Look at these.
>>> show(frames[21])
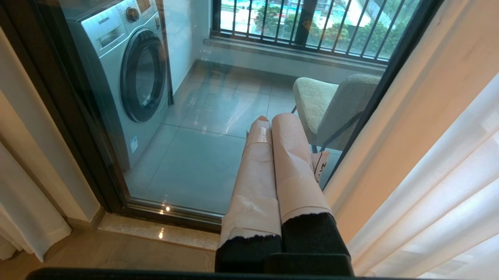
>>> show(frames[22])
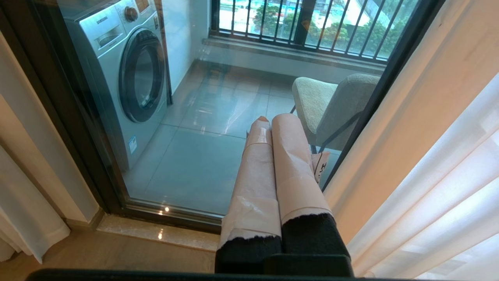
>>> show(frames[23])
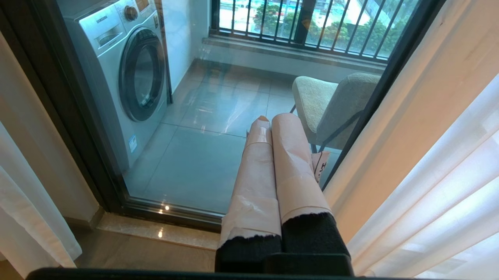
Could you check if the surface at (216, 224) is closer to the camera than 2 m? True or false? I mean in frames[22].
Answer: True
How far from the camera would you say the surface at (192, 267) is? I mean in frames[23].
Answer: Roughly 1.116 m from the viewpoint.
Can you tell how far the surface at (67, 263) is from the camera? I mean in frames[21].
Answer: About 1.050 m from the camera.
